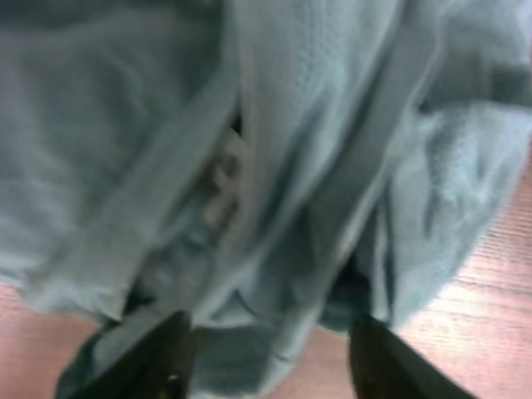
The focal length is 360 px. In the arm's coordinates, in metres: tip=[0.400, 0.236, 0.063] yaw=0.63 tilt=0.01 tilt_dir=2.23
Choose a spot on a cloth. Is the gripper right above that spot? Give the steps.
Cloth: at (287, 225)
Going straight down, the gripper lands at: (270, 297)
Error right in the picture: about 0.005 m
Error up in the picture: about 0.025 m
Picture right, in the arm's axes = (cos(yaw), sin(yaw)) = (cos(0.63), sin(0.63)) = (0.808, 0.589)
Picture up, in the arm's axes = (-sin(yaw), cos(yaw)) = (-0.589, 0.808)
Move = error right * picture right + error up * picture up = 0.005 * (0.808, 0.589) + 0.025 * (-0.589, 0.808) = (-0.011, 0.023) m
Goal = tip + move = (0.400, 0.236) + (-0.011, 0.023) = (0.389, 0.259) m
Length of the move = sqrt((-0.011)^2 + 0.023^2) = 0.025 m
Lined up (within 0.02 m)? 0.025 >= 0.02, so no
